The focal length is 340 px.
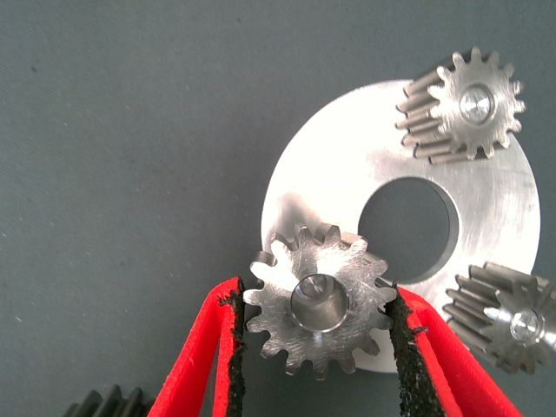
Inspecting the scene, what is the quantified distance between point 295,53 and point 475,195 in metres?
0.109

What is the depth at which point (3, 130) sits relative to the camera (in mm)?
140

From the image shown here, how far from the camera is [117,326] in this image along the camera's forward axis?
0.501ft

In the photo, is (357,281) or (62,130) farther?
(62,130)

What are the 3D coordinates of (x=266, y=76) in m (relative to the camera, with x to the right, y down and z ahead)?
(-0.008, -0.062, 0.153)

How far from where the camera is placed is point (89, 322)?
0.495ft

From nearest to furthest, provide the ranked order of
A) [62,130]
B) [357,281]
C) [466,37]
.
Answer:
1. [357,281]
2. [62,130]
3. [466,37]

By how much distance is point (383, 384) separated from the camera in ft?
0.566

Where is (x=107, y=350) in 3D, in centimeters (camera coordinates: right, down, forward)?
(-8.0, 6.3, 15.3)

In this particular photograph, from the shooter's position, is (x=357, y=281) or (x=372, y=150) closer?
(x=357, y=281)

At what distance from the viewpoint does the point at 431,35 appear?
16.3 cm

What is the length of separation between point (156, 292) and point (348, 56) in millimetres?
140

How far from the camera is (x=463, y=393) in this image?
2.73 inches

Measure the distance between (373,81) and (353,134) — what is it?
3.0 cm

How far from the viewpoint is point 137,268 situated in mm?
152

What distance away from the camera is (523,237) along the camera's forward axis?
16.9cm
